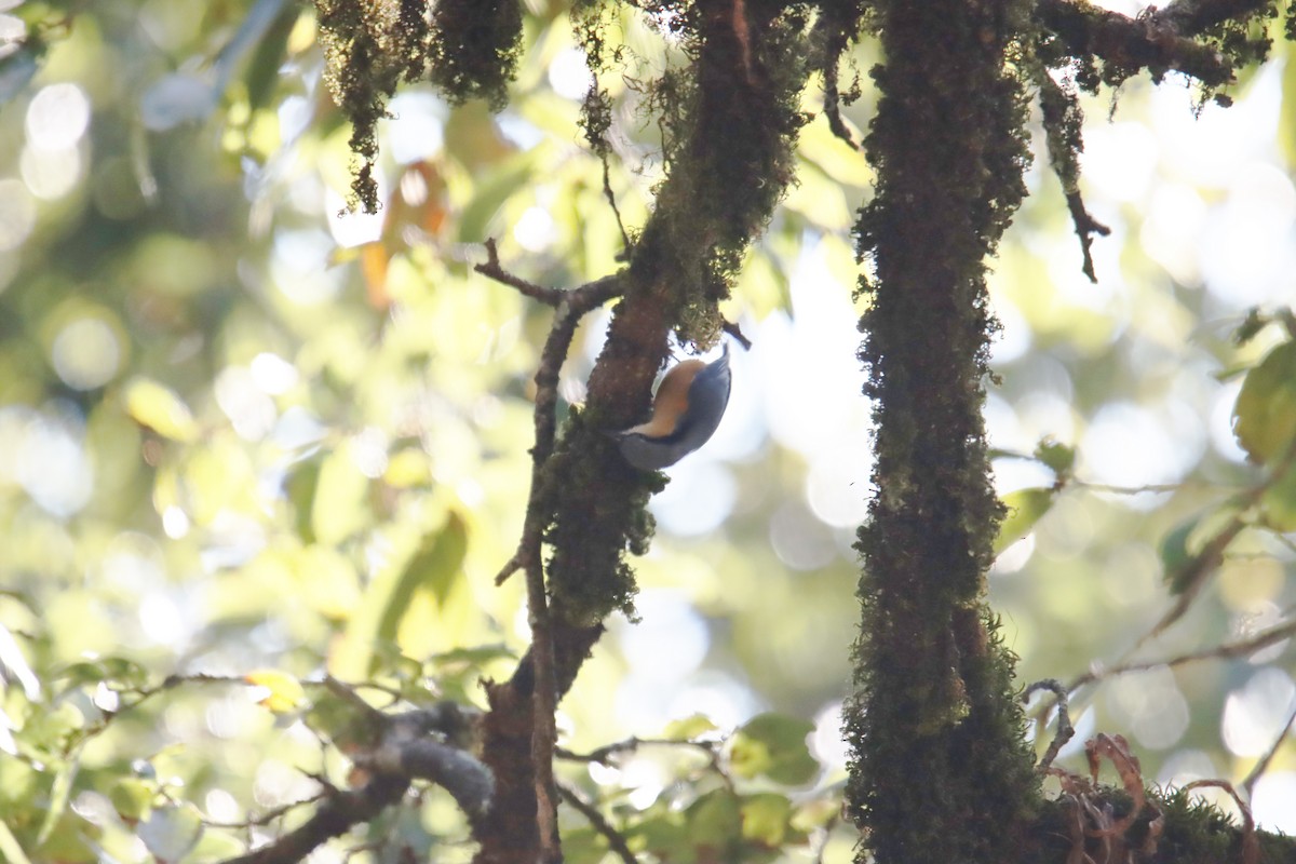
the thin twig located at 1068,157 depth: 46.7 inches
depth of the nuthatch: 46.3 inches
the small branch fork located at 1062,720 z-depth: 46.2 inches
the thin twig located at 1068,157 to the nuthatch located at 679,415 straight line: 12.3 inches
